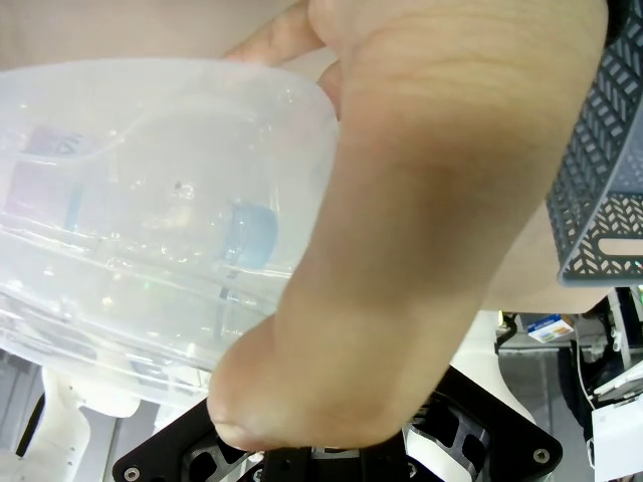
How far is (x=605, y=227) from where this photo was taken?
12.34 inches

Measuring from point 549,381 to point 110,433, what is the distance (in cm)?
376.3

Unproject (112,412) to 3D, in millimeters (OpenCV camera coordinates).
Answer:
(-455, 354, 643)

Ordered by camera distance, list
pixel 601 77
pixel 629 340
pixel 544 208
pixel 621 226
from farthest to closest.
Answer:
pixel 629 340 > pixel 544 208 > pixel 621 226 > pixel 601 77

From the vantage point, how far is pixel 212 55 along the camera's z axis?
0.898 ft

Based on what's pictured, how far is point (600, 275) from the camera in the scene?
0.934 feet

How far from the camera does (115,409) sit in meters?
0.642

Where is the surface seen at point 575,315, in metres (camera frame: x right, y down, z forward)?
(1.316, 0.349, 1.556)

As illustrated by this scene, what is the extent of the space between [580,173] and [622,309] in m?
1.719

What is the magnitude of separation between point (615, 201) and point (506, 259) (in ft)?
0.572

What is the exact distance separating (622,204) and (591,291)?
24.1 cm

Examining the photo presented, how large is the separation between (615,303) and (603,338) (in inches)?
55.20

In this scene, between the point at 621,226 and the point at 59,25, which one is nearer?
the point at 59,25

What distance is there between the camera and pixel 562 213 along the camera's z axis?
0.925ft

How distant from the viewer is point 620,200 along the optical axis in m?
0.326

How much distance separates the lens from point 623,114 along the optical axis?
164mm

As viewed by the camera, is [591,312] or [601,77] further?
[591,312]

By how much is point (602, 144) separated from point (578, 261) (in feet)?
0.469

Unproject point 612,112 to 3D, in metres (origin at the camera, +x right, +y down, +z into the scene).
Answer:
(0.197, -0.092, 0.178)

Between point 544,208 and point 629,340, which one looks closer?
point 544,208

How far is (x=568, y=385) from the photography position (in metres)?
2.059

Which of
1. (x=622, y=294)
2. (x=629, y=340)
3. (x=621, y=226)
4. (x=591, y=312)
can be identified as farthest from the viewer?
(x=591, y=312)

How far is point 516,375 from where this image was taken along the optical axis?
232.2cm
